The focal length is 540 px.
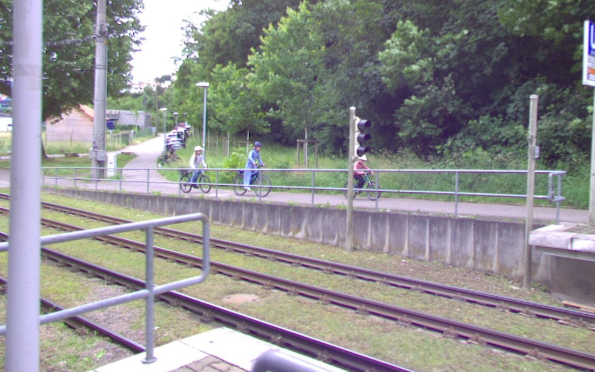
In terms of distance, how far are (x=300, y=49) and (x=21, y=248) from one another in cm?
1244

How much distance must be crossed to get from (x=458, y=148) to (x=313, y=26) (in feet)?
20.5

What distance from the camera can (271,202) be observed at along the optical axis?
50.5ft

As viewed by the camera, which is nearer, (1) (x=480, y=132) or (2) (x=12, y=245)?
(2) (x=12, y=245)

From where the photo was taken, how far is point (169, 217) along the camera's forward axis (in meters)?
17.9

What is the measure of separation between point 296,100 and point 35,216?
10254mm

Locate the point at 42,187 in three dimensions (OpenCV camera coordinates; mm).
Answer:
(-12286, 12, 27193)

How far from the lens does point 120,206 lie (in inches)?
801

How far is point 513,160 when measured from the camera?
1480cm

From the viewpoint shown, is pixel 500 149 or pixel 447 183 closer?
pixel 447 183

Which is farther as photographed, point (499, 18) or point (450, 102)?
point (450, 102)

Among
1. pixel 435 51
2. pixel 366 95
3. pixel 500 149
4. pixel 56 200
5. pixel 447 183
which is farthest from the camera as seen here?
pixel 56 200

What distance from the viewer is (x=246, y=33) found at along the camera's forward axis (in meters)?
44.6

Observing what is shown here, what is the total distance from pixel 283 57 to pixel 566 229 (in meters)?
14.4

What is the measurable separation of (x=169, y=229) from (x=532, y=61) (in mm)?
12519

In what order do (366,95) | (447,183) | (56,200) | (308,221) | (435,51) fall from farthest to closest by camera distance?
(56,200)
(366,95)
(435,51)
(447,183)
(308,221)

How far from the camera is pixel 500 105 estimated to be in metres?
16.3

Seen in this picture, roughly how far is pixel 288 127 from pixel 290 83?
241cm

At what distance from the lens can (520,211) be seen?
11.6 m

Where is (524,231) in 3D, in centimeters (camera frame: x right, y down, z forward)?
(402, 80, 937)

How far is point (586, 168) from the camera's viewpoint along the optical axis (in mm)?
13281

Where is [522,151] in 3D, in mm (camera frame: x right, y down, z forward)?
(6519, -952, 15121)

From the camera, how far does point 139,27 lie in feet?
150
